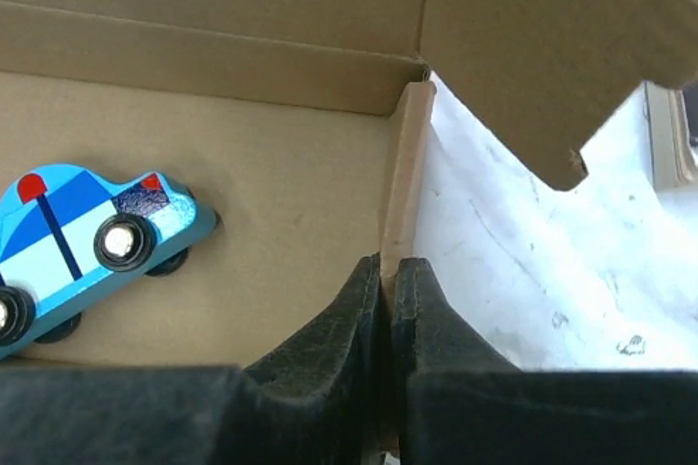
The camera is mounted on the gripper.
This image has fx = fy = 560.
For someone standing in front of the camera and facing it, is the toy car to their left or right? right
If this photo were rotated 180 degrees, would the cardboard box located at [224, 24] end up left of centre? no
